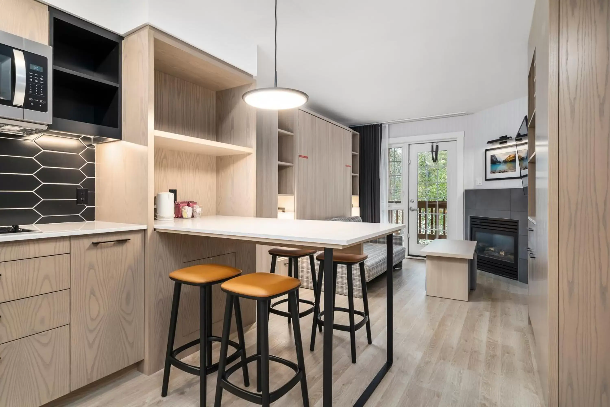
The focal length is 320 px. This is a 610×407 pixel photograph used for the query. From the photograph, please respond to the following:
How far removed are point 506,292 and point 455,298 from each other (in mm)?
748

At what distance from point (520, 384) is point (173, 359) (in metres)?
2.00

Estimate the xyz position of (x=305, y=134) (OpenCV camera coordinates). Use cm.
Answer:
(1, -92, 420)

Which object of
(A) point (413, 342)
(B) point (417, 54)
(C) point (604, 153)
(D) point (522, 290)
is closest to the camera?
(C) point (604, 153)

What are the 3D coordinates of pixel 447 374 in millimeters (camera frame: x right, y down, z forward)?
(885, 1061, 1971)

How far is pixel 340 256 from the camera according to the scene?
222 cm

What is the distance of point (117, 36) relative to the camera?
80.7 inches

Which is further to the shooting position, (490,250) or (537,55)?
(490,250)

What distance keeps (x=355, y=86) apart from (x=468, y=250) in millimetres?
2343

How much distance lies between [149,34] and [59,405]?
2108mm

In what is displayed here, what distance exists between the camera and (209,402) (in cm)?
169

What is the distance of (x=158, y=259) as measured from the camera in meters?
2.00

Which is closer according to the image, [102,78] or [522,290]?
[102,78]

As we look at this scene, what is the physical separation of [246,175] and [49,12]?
1.52 metres

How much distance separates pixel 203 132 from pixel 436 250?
2.71 metres

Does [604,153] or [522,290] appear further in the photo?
[522,290]

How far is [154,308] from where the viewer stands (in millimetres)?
1975

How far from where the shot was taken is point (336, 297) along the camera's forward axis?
3.55 metres

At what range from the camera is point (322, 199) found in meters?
4.57

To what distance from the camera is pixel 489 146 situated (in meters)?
4.83

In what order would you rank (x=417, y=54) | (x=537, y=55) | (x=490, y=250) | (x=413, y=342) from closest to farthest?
(x=537, y=55)
(x=413, y=342)
(x=417, y=54)
(x=490, y=250)

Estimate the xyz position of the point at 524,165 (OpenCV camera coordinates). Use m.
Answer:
(2.18, -0.38, 3.17)

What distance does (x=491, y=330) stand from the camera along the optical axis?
2.63 metres
